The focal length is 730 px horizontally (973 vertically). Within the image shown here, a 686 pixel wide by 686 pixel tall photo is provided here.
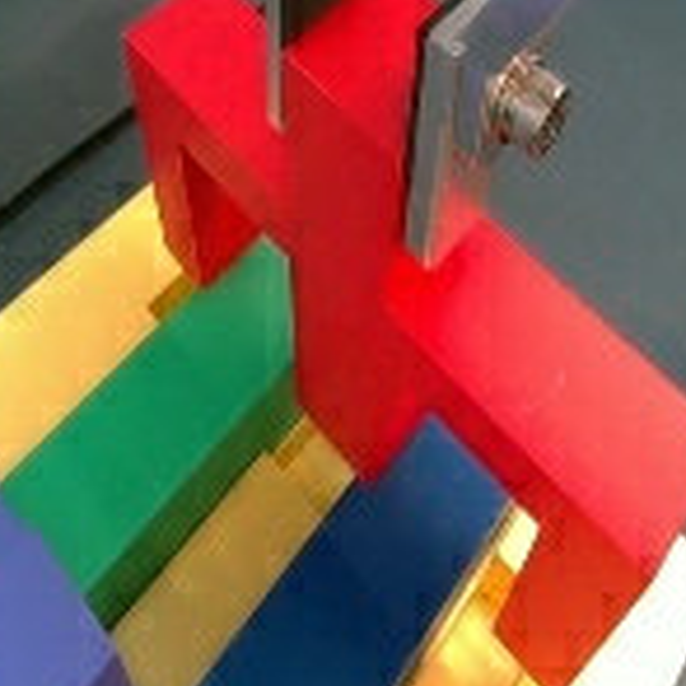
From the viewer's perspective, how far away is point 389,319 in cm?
15.4

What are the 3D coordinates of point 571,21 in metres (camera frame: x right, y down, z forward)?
(0.141, -0.150, 0.447)

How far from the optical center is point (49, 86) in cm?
34.7

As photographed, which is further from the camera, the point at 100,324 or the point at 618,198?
the point at 618,198

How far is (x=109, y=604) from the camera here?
0.210 metres

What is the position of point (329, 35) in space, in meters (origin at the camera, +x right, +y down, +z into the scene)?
(-0.003, -0.045, 0.140)

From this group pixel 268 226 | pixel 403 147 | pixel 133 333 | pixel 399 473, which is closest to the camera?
pixel 403 147

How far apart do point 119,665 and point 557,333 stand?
10.2cm

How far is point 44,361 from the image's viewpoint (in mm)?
253

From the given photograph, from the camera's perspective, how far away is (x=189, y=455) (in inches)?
8.40

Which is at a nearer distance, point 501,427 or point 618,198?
point 501,427

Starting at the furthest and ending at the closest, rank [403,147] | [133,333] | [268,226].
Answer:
[133,333], [268,226], [403,147]

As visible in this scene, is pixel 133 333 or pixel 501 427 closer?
pixel 501 427

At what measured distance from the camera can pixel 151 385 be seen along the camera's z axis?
22.2cm

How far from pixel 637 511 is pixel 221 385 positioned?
128 millimetres

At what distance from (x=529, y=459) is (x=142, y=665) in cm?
13.0

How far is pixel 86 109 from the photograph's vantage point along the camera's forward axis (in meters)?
0.359

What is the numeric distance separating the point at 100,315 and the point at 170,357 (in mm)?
51

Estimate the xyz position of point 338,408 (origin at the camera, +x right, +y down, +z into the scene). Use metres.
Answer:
(-0.001, 0.013, 0.198)

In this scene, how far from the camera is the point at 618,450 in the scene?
13.9 cm

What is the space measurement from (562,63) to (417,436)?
27.5 cm

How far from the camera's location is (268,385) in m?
0.227

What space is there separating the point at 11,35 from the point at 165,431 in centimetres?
20.4
